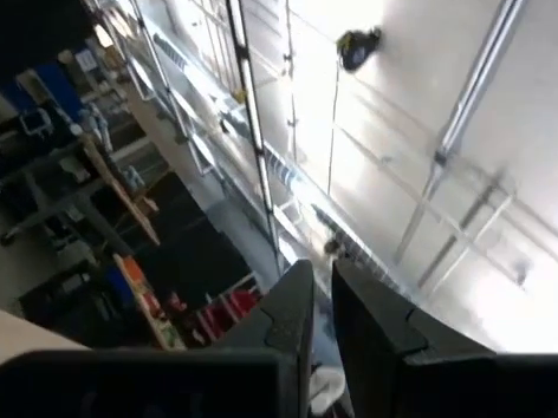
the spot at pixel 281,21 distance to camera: 3.1 m
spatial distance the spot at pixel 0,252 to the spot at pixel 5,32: 2.3 m
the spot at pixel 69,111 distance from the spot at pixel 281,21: 2.7 m
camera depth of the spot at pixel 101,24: 5.1 m
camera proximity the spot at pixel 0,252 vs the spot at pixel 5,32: the spot at pixel 0,252
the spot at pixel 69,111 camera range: 4.3 m
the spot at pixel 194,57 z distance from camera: 4.7 m
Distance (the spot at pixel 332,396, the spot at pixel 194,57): 4.1 m
